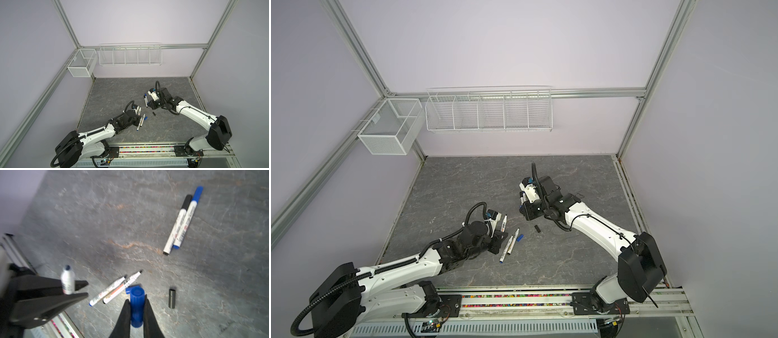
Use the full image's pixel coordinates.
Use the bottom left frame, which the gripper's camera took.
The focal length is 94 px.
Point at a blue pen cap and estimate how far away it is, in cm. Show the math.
Position in the image: (136, 305)
Endpoints: (136, 286), (138, 327)
Span in the image = sqrt((138 - 136)^2 + (327 - 286)^2) = 41 px
Real span: about 3.6 cm
Depth = focal length * real span / span in the image = 94 * 3.6 / 41 = 8.3 cm
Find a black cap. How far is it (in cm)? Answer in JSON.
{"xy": [172, 299], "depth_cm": 19.6}
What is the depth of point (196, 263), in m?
0.201
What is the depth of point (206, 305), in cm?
18.7
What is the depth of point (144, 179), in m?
0.261
